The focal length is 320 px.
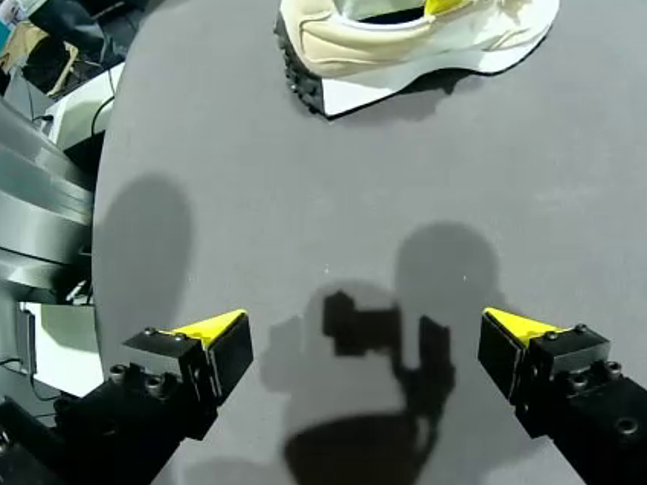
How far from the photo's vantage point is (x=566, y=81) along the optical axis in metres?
0.22

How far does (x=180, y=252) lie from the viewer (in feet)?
0.87

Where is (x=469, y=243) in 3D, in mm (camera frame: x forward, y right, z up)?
(219, 105, -2)

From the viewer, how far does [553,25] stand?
0.23m

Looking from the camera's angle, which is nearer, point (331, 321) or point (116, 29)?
point (331, 321)

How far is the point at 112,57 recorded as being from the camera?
0.94m

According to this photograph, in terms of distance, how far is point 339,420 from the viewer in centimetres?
21.7

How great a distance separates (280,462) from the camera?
21.9 centimetres

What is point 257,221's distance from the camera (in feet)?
0.83

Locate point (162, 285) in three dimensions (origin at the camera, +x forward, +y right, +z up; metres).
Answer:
(0.263, -0.144, -0.042)

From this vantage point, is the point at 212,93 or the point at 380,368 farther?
the point at 212,93

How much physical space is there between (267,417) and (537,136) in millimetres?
319

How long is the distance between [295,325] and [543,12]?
0.35 metres

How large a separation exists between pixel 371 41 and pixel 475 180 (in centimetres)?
12.9

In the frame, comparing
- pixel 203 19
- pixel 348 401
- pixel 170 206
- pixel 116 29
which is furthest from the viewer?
pixel 116 29

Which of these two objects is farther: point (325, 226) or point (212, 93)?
point (212, 93)

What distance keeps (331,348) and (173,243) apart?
162 millimetres

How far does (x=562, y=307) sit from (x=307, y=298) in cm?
19.5

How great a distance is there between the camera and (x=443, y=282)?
0.22 meters

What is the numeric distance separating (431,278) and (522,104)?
0.17m

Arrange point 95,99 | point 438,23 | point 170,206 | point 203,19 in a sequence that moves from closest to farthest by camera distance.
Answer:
point 438,23
point 170,206
point 203,19
point 95,99

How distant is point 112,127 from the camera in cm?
31.5

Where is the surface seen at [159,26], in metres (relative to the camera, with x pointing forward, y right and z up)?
(0.337, -0.244, 0.287)
